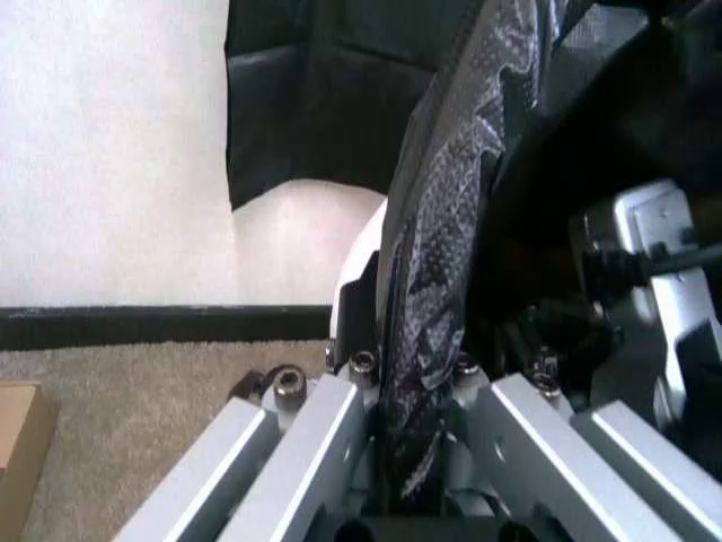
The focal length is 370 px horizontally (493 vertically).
Comparing how far pixel 219,133 and pixel 442,344 are from the camera, the nearer is pixel 442,344.
Pixel 220,269 is at a depth of 0.457 meters.
Between pixel 521,398 and pixel 105,210, the one that lies farther from the camera is pixel 105,210.
From where the picture was taken, pixel 61,138 is about 0.337 meters away.
From pixel 219,133 to pixel 442,344 it is 0.352 meters.
